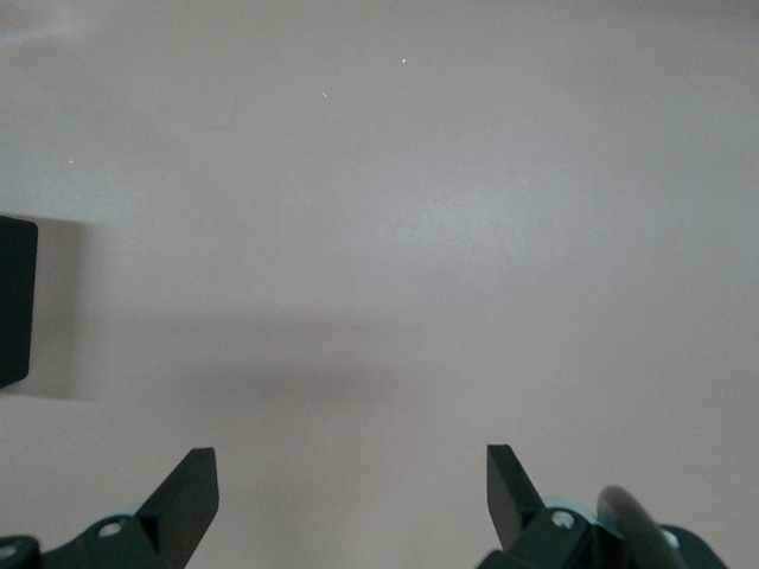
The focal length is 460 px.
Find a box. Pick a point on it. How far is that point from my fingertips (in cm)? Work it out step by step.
Where the fingertips would meet: at (352, 453), depth ≈ 16.4 cm
Box: at (13, 302), depth ≈ 60.2 cm
Ahead = object depth − fingertip depth = 60.2 − 16.4 = 43.8 cm
Right of the fingertips ≈ -47.8 cm
Down from the fingertips ≈ -3.8 cm
Distance = √(ahead² + right² + down²) = √(43.8² + (-47.8)² + (-3.8)²) = 64.9 cm
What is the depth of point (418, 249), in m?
0.62
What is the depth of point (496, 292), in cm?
62.4
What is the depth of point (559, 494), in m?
0.64
